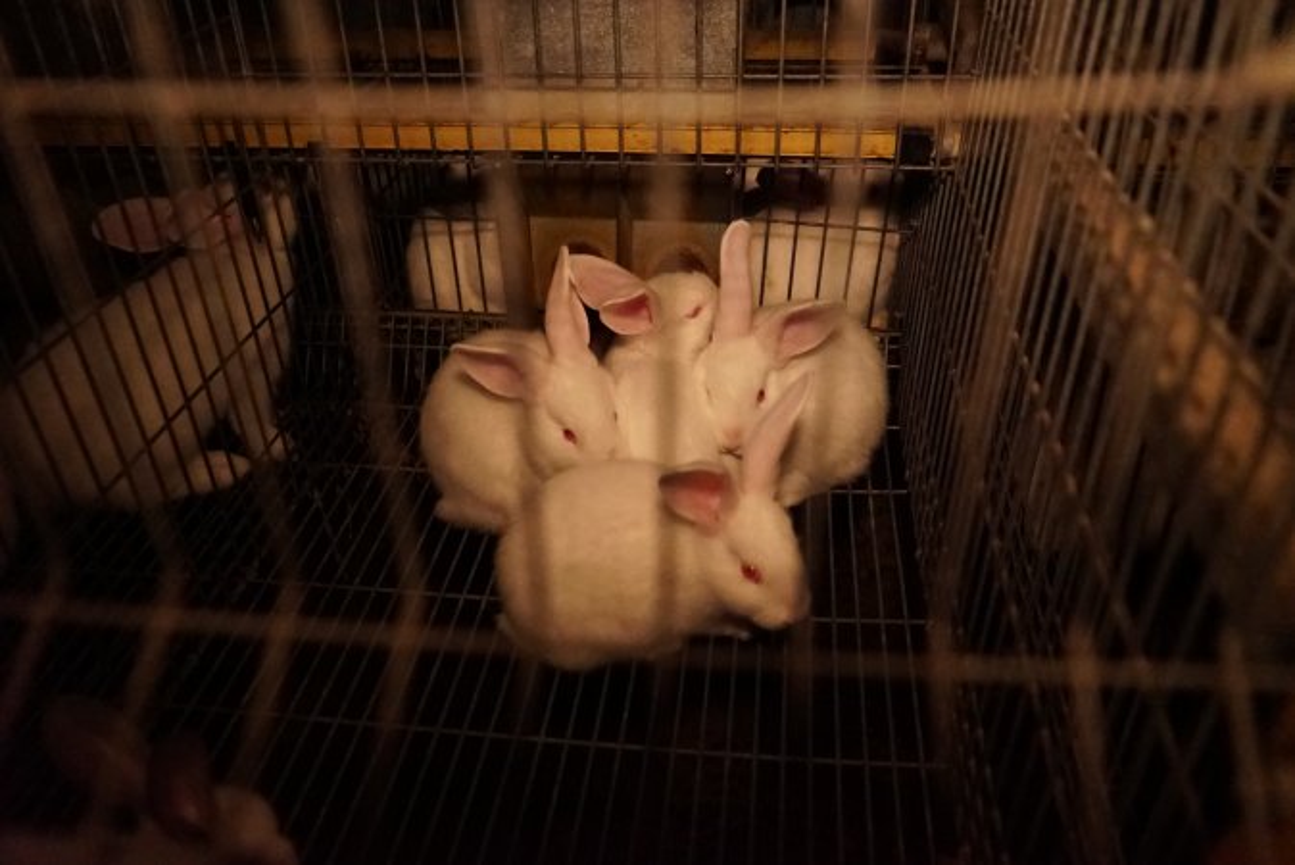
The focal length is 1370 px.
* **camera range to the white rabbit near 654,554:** 1.11 m
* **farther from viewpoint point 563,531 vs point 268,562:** point 268,562
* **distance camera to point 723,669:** 1.21 m
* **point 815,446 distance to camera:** 1.29 m
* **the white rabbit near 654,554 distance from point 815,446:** 0.25 m
